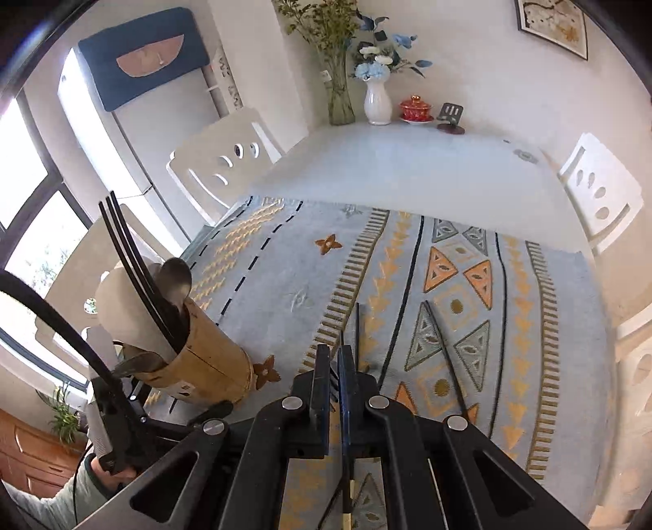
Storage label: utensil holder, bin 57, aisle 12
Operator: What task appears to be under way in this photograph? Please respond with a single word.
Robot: Tidying
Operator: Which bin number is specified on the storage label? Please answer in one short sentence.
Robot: The specified bin number is 57.
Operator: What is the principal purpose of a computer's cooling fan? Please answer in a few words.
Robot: To prevent overheating
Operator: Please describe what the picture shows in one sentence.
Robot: A black gripper extends over a dining table covered with a patterned grey cloth, with a brown container of utensils on the left and vases of flowers at the far end.
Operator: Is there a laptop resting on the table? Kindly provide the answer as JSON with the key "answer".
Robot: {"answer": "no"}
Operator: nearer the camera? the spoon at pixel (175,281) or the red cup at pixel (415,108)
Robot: spoon
